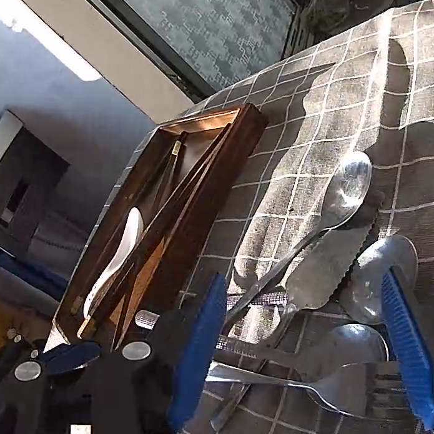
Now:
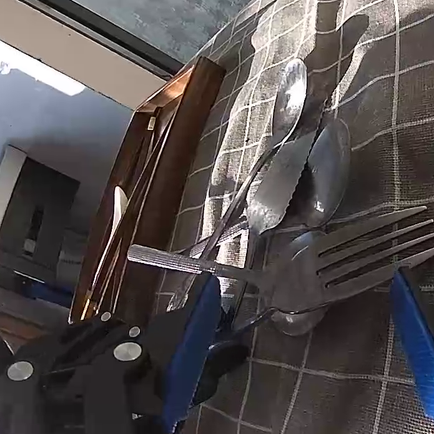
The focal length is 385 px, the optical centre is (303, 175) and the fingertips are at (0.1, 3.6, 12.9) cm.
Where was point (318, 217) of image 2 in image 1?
[365, 315]
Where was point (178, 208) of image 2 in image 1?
[201, 250]
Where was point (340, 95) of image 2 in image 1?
[397, 201]
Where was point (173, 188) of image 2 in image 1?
[198, 228]
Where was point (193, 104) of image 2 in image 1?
[231, 149]
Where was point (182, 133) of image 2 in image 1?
[215, 175]
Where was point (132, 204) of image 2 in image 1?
[152, 232]
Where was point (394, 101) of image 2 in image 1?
out of view
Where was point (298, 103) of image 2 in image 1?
[356, 198]
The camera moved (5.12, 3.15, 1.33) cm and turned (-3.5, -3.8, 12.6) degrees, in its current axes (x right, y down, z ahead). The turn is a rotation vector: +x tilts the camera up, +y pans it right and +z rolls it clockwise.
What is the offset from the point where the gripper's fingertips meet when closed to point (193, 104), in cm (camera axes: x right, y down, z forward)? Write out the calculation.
In image 1: (231, 149)
Lens distortion: too large to triangulate
Depth ~ 32.3 cm
Right of the camera ~ -9.6 cm
Down from the camera ~ -6.2 cm
From the fingertips = (right, down, depth) - fingertips = (-9.6, -6.2, 32.3) - (0.1, 3.6, 12.9) = (-9.7, -9.8, 19.4) cm
Between the fingers? no
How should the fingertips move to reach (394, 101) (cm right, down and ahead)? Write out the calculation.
In image 1: out of view, so can't triangulate
Depth ~ 16.7 cm
Right of the camera ~ 4.1 cm
Down from the camera ~ -3.3 cm
From the fingertips = (right, down, depth) - fingertips = (4.1, -3.3, 16.7) - (0.1, 3.6, 12.9) = (4.0, -6.9, 3.8) cm
Between the fingers? no
